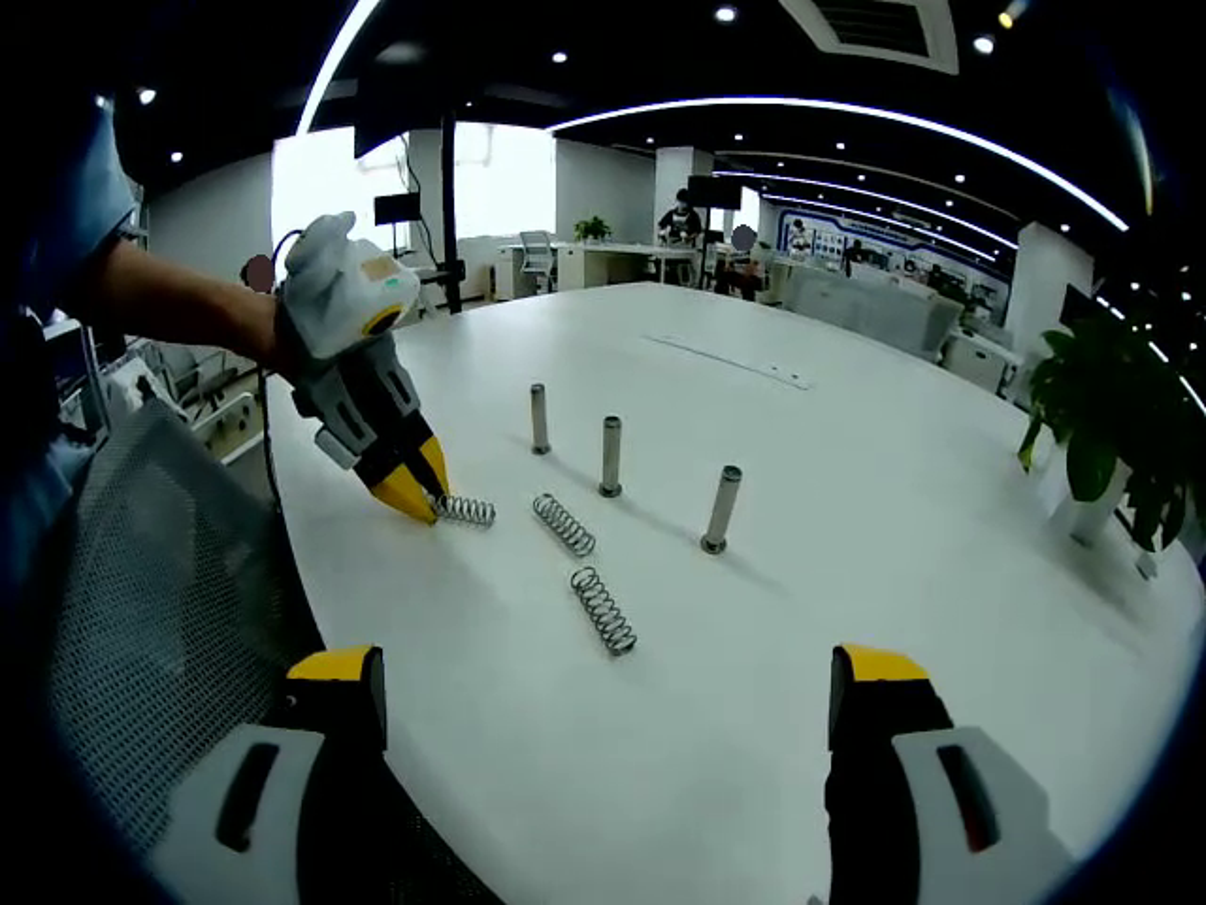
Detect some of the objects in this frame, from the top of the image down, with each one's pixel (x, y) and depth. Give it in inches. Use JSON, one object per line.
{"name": "black monitor", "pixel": [711, 193], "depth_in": 116.7}
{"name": "black monitor", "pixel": [396, 208], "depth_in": 116.2}
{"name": "green potted plant", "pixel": [594, 229], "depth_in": 155.1}
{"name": "gray office chair", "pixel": [539, 257], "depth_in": 153.8}
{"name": "metal pin", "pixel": [539, 442], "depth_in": 12.9}
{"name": "metal pin", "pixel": [609, 485], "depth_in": 11.2}
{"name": "metal pin", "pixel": [713, 542], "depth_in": 9.5}

